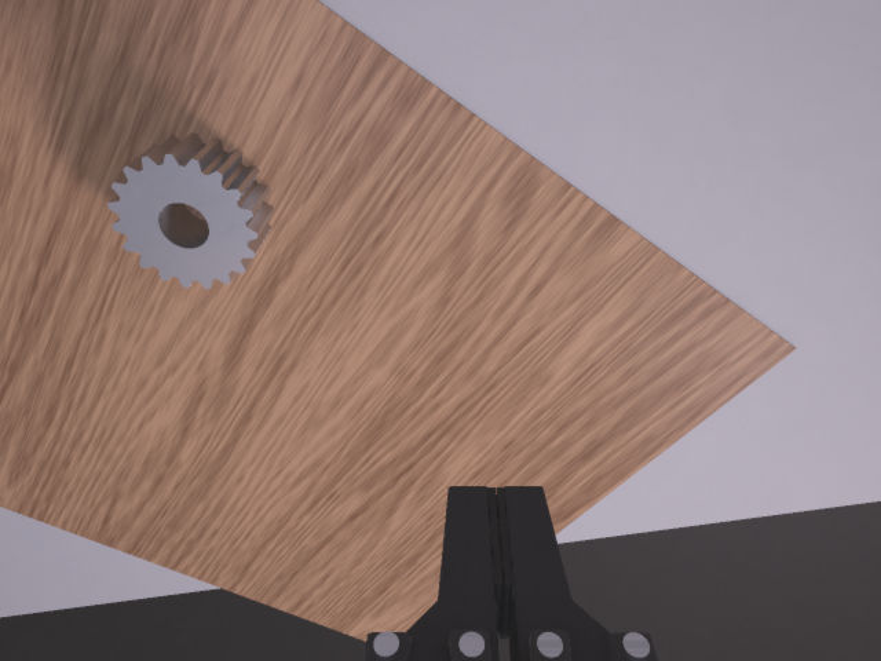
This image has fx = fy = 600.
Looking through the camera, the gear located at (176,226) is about 176 mm away.
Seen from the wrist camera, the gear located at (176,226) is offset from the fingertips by 91 mm left.
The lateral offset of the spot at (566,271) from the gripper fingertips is 27 mm right.
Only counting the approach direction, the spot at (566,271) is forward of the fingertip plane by 75 mm.
